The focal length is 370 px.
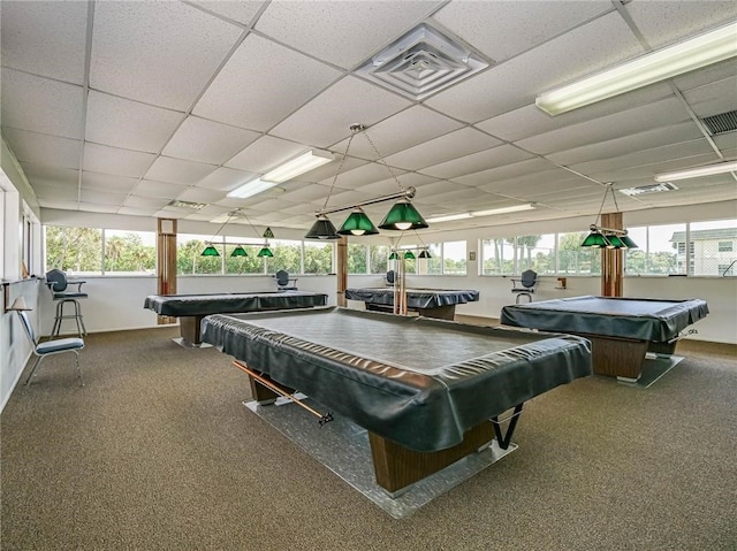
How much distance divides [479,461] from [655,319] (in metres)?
2.75

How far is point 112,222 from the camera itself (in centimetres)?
796

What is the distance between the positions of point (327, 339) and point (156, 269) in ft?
24.7

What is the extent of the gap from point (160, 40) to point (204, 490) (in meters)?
2.60

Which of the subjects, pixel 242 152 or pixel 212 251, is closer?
pixel 242 152

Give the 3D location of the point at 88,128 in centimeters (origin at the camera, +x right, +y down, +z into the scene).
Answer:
(-253, -133, 329)

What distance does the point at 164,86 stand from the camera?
256cm

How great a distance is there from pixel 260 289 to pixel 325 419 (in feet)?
26.3

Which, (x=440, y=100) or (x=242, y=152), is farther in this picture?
(x=242, y=152)

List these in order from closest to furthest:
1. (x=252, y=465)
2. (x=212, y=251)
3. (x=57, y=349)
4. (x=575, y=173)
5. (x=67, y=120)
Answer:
(x=252, y=465) → (x=67, y=120) → (x=57, y=349) → (x=575, y=173) → (x=212, y=251)

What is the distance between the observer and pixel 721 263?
6652 mm

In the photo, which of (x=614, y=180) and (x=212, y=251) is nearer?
(x=614, y=180)

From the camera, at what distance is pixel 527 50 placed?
7.07 ft

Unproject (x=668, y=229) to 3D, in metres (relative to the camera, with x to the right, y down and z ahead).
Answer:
(5.98, -0.92, 7.29)

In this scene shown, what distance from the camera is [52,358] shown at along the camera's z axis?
5.29 meters

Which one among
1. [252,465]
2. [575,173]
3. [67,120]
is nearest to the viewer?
[252,465]

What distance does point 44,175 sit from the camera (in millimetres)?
4859

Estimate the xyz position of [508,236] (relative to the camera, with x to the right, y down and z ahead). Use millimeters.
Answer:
(3700, -1035, 9672)

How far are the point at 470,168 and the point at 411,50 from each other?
2.66 meters

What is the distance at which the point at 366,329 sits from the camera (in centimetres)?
322

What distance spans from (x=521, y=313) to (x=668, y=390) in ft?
5.52

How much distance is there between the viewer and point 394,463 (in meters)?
2.07

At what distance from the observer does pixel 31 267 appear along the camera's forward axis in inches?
241
